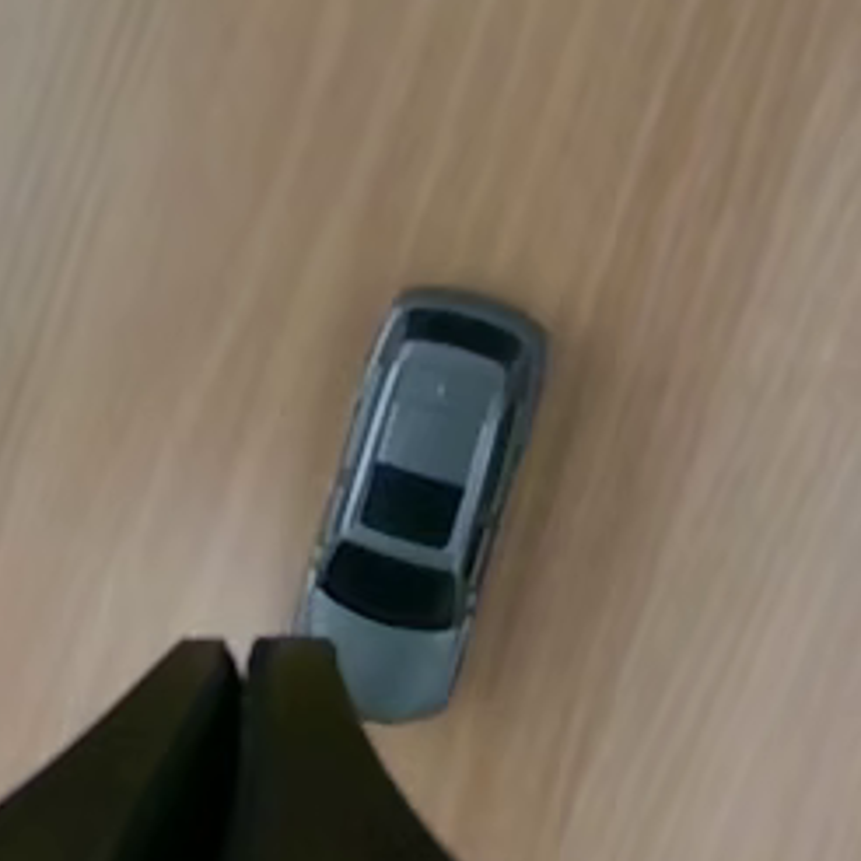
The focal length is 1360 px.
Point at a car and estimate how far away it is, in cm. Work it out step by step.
Position in the image: (425, 502)
Edge pixels: (339, 481), (496, 528)
Size in pixels = √((496 − 339)² + (528 − 481)²) = 164 px
Real size ≈ 2.5 cm
Distance from the camera = focal length × real size / size in pixels = 1360 × 2.5 / 164 = 20.7 cm
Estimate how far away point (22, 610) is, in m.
0.23
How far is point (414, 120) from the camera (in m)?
0.22
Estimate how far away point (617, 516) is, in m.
0.22
